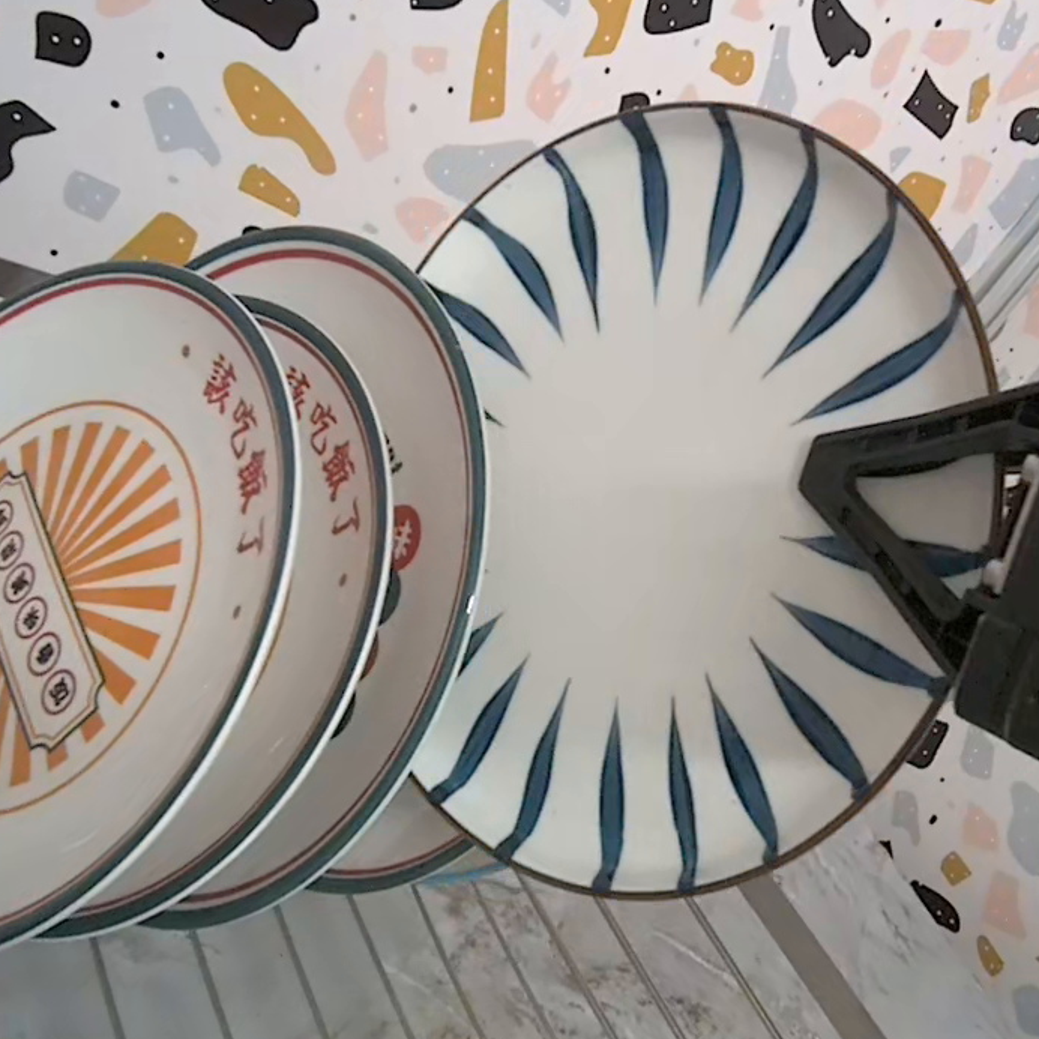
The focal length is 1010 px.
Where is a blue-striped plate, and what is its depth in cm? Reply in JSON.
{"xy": [662, 325], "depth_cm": 28.9}
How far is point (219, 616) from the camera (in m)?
0.252
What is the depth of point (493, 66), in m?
0.528
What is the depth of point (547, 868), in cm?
28.2
